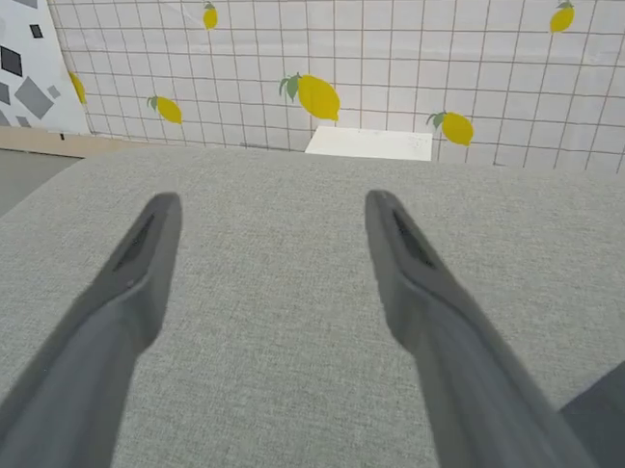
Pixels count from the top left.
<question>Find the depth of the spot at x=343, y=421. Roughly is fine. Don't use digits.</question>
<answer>two hundred sixteen millimetres</answer>
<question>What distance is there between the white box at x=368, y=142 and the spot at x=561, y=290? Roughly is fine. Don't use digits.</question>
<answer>six hundred seventy-five millimetres</answer>
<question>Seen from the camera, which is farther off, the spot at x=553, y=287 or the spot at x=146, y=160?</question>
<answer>the spot at x=146, y=160</answer>
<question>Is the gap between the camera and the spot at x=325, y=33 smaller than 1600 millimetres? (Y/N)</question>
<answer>Y</answer>
